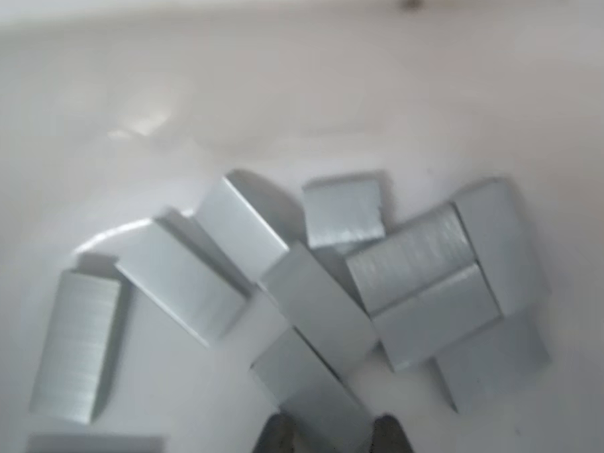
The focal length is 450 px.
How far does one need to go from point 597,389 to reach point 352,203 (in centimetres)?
6.8

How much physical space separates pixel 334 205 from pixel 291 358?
1.23 inches

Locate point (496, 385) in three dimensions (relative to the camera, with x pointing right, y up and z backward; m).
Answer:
(0.043, -0.032, -0.100)

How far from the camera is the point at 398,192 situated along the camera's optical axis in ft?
0.334

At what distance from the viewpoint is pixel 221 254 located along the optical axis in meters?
0.100

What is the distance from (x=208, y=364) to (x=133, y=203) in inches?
1.40

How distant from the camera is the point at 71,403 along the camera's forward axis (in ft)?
0.313

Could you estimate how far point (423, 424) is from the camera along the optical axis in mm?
103

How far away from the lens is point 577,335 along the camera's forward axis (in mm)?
103

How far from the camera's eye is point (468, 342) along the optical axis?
99 mm

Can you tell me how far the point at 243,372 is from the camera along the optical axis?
0.101 meters

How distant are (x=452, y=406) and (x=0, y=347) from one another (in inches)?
3.66

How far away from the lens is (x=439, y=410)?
4.05 inches

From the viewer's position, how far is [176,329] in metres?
0.101

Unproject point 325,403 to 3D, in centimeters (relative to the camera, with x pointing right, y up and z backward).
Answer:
(0.5, -3.4, -9.9)

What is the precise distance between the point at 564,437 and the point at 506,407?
0.048ft

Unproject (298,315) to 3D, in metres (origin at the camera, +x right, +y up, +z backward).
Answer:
(0.000, -0.017, -0.098)

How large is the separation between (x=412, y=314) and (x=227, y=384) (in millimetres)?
41
